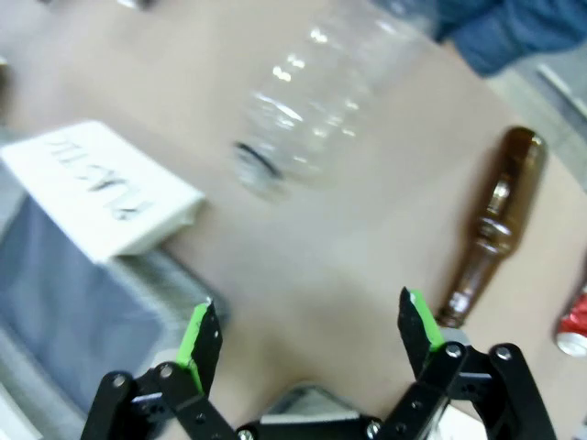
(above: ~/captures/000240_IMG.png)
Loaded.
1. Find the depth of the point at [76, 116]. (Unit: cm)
26.2
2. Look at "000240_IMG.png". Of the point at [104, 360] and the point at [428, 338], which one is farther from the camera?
point at [104, 360]
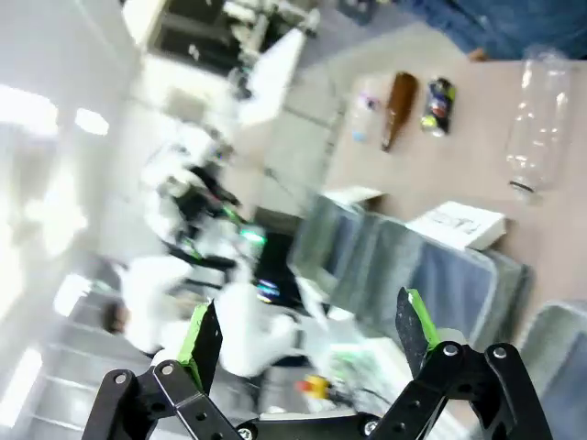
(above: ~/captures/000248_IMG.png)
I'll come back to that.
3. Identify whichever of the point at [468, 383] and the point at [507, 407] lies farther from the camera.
point at [468, 383]
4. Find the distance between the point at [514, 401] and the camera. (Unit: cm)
7.1
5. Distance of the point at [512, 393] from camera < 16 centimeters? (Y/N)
Y
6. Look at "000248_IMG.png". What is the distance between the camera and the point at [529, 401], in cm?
6.9
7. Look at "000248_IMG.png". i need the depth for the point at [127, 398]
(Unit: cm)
8.7
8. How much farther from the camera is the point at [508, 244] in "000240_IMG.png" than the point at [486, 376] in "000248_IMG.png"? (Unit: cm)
11.0
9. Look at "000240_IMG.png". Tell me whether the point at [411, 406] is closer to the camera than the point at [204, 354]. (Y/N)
Y
